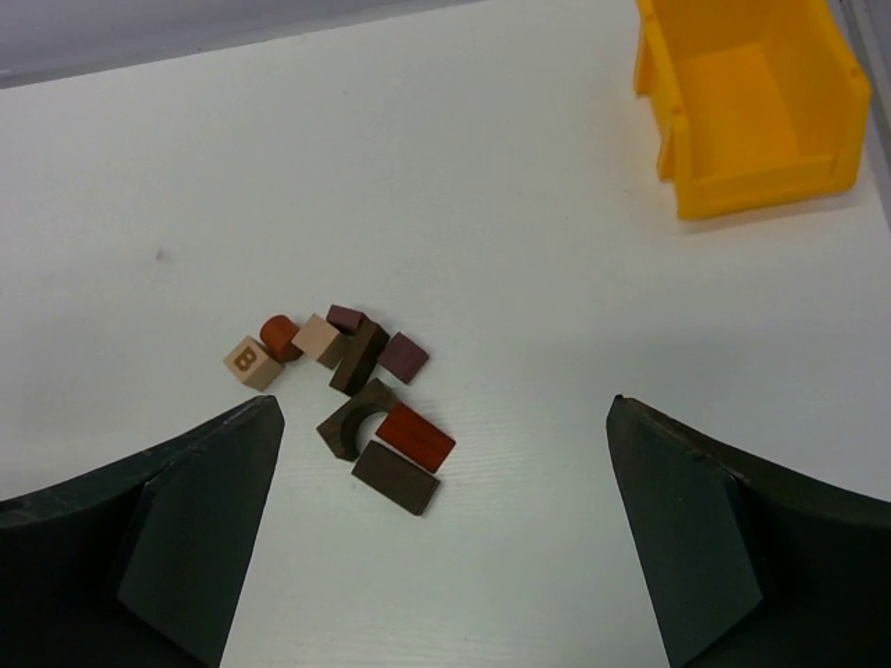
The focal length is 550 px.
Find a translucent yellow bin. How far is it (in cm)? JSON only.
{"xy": [756, 84], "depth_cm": 44.9}
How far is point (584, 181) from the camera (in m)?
0.455
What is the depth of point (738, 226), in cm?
41.4
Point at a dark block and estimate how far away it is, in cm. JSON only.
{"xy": [382, 469], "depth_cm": 40.0}
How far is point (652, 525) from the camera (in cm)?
11.6
